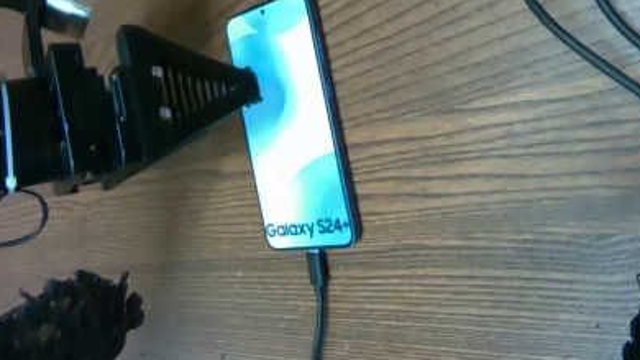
depth of the phone located at (x=292, y=124) = 13.2in
lateral correction for the phone located at (x=292, y=124) = Left
